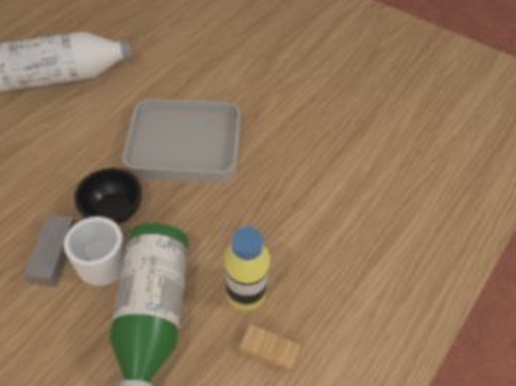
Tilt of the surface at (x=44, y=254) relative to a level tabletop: 0°
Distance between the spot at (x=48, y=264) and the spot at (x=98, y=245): 59 millimeters
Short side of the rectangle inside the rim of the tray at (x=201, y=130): 119 millimeters
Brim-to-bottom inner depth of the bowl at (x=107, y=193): 27 millimeters
